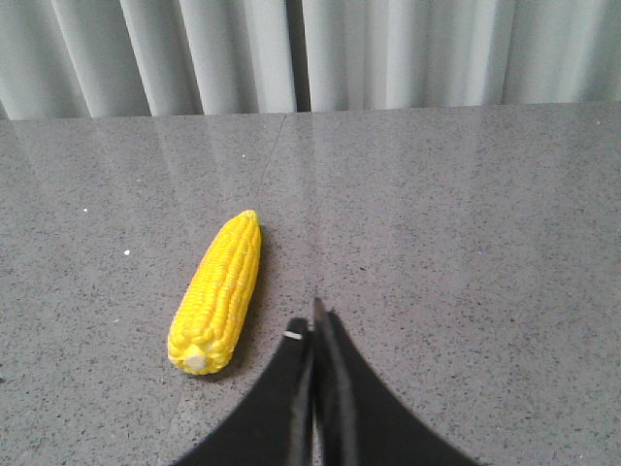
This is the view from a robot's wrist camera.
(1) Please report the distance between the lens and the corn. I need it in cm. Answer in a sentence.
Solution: The image puts the corn at a depth of 34.5 cm.
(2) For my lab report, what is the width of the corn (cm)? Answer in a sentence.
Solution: Measured across, the corn comes to 4.6 cm.
